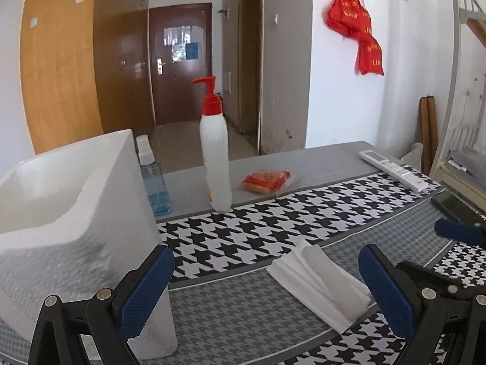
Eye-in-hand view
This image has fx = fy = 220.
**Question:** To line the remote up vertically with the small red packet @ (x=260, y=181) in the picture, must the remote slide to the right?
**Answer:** no

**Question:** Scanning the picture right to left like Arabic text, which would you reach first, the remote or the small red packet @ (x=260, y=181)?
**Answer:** the remote

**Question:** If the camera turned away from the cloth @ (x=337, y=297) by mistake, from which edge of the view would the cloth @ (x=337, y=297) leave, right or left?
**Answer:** right

